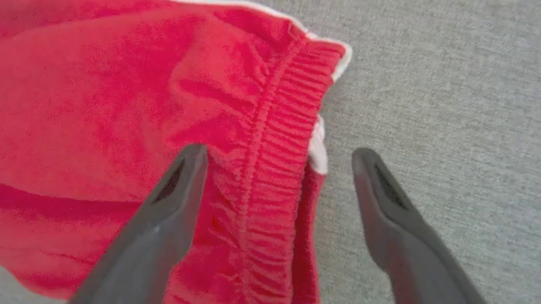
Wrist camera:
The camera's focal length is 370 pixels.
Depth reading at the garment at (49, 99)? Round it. 14 cm.
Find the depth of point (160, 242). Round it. 8 cm.
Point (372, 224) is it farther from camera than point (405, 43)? No.
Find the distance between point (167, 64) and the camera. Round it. 13 cm.
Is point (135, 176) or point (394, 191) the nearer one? Point (394, 191).
